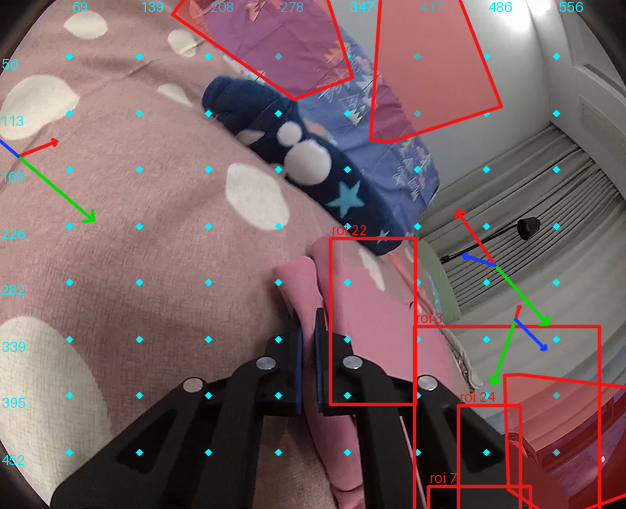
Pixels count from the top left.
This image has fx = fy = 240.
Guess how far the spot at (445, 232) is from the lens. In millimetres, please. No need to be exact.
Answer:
1496
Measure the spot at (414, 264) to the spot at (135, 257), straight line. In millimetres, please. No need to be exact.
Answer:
966
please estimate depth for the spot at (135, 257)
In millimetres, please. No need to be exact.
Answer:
80
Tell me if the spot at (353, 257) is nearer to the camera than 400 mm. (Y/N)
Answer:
Y
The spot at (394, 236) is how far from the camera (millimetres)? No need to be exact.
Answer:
391
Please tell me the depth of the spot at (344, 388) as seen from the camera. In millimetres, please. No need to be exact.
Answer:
70
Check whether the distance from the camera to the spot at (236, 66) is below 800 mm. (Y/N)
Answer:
Y
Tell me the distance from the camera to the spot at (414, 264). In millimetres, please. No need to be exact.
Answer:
909
